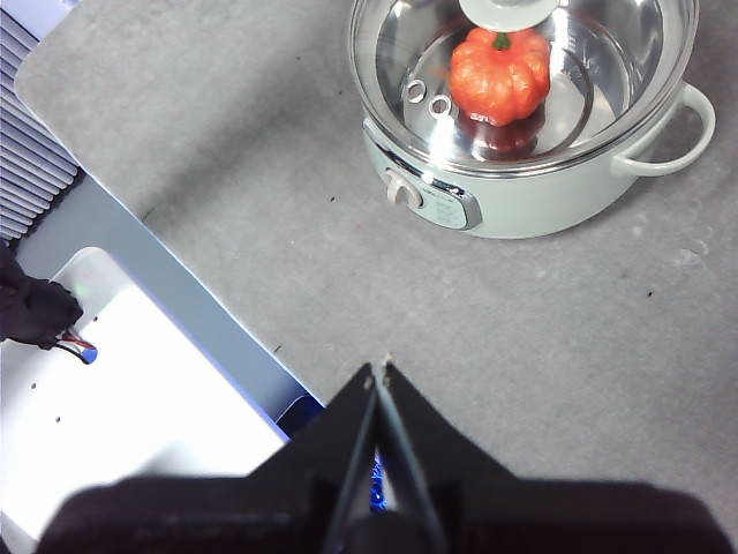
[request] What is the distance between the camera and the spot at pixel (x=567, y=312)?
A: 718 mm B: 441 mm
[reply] B: 441 mm
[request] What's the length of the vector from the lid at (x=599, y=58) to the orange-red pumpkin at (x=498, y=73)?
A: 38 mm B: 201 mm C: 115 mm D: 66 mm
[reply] C: 115 mm
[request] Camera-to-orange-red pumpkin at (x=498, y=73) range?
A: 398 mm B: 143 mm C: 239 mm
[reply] A: 398 mm
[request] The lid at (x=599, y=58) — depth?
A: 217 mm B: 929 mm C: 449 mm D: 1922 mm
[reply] C: 449 mm
